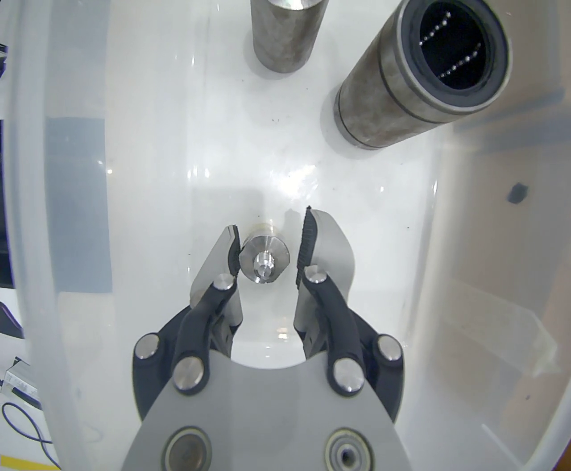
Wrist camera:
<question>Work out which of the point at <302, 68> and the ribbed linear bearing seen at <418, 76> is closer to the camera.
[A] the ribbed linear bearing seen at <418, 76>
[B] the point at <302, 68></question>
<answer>A</answer>
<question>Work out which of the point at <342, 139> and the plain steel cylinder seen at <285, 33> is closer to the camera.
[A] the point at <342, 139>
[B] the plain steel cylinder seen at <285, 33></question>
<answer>B</answer>
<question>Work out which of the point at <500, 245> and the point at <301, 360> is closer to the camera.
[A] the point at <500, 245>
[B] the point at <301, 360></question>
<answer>A</answer>
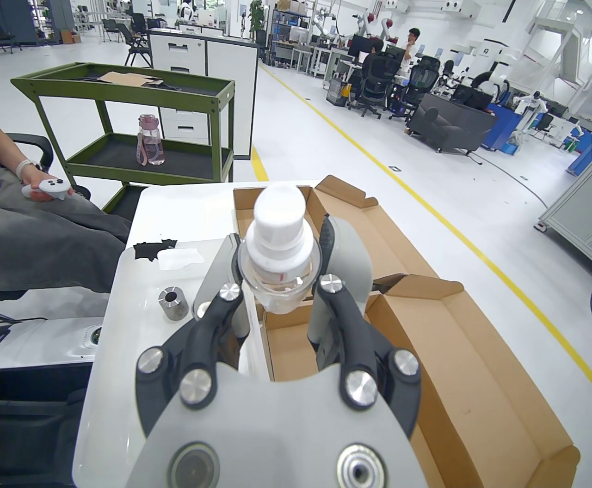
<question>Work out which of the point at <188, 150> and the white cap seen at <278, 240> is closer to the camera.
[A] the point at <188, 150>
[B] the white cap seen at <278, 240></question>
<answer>B</answer>
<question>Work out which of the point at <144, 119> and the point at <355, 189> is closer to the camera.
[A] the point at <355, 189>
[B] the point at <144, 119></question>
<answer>A</answer>
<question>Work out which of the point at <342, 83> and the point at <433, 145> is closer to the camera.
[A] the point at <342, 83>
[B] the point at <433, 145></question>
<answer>B</answer>
